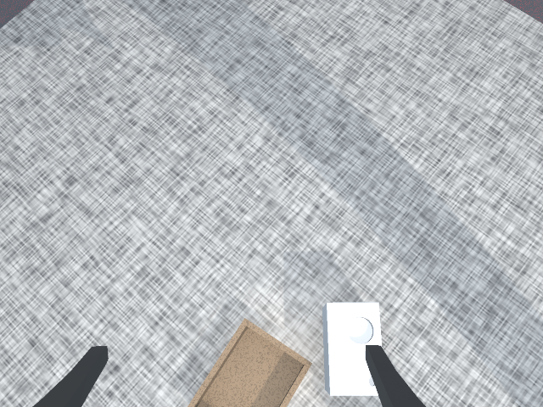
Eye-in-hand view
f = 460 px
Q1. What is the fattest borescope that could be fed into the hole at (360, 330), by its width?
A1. Around 19 mm

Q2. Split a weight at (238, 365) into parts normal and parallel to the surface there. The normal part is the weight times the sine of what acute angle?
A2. Around 90°

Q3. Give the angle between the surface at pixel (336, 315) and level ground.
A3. Around 0°

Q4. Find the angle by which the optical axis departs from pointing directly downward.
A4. Around 18°

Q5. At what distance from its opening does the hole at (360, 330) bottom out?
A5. Around 6 mm

